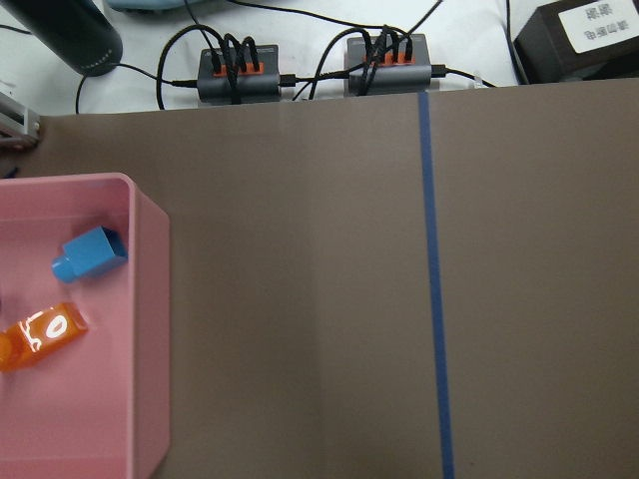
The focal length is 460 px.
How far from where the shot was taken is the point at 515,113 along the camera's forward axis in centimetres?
44.2

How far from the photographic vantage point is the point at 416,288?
423 millimetres

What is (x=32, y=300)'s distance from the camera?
1.409ft

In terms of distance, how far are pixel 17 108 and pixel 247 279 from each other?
261mm

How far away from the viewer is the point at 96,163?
1.465ft

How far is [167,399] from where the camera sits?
0.407 m

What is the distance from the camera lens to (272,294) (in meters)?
0.425

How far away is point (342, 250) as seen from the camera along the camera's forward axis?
0.429 metres

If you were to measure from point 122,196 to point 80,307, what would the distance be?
0.406ft

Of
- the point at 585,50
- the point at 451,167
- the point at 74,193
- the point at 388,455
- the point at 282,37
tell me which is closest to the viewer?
the point at 74,193

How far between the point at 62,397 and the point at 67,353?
0.128 ft

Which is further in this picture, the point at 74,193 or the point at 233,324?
the point at 233,324

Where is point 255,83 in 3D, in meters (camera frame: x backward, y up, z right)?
(-0.532, 0.178, -0.076)

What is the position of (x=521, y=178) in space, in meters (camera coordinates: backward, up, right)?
(-0.434, 0.056, 0.189)

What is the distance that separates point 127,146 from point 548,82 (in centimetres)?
45.6

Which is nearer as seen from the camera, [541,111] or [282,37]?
[541,111]

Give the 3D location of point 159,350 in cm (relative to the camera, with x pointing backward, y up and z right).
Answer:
(-38.8, -9.5, -13.6)

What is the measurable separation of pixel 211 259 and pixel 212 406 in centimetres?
13.2

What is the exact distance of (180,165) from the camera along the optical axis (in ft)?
1.459

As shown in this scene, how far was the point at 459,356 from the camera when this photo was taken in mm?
413

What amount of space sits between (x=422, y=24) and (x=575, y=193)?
0.933 ft

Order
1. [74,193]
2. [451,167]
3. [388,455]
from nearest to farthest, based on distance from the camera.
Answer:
[74,193]
[388,455]
[451,167]

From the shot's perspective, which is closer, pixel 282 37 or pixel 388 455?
pixel 388 455
